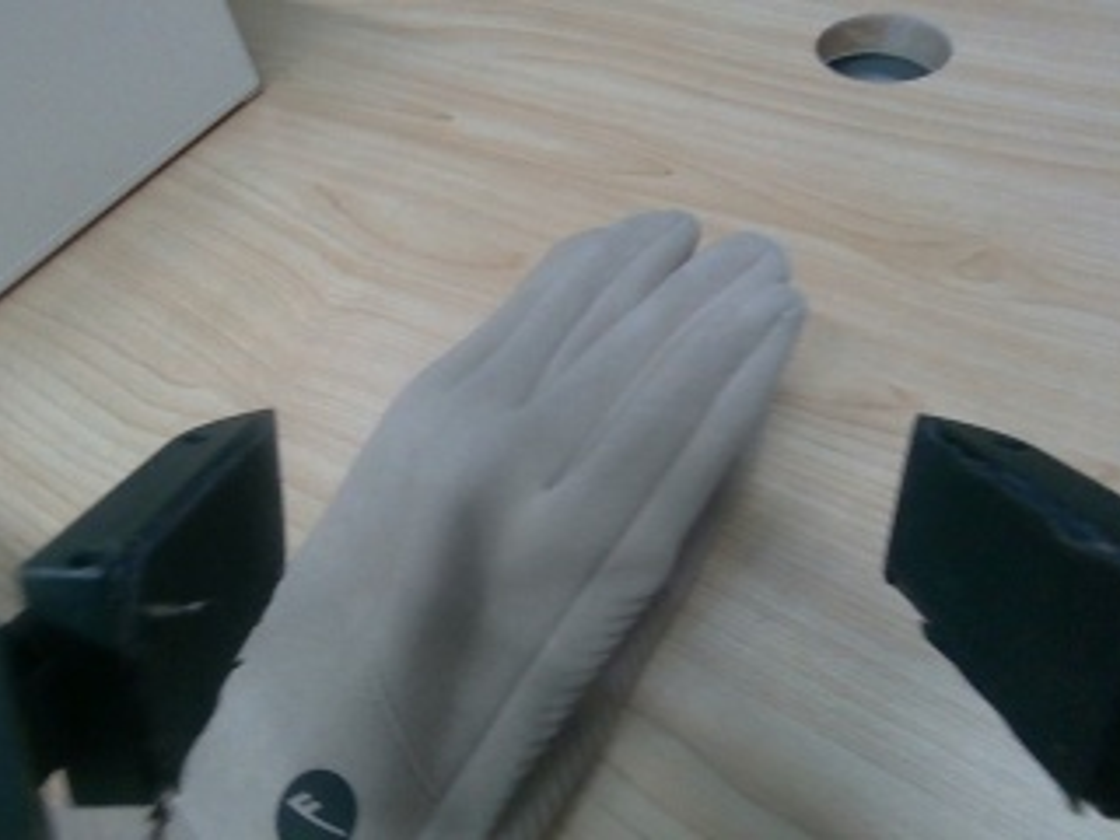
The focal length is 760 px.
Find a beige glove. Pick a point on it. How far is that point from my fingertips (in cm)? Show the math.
Where the fingertips would meet: at (570, 463), depth ≈ 11.2 cm
Beige glove: at (481, 565), depth ≈ 16.7 cm
Ahead = object depth - fingertip depth = 16.7 - 11.2 = 5.5 cm
Right of the fingertips ≈ -1.5 cm
Down from the fingertips ≈ 2.5 cm
Distance = sqrt(ahead^2 + right^2 + down^2) = sqrt(5.5^2 + (-1.5)^2 + 2.5^2) = 6.2 cm
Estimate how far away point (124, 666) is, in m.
0.065
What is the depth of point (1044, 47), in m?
0.287
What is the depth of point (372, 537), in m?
0.172
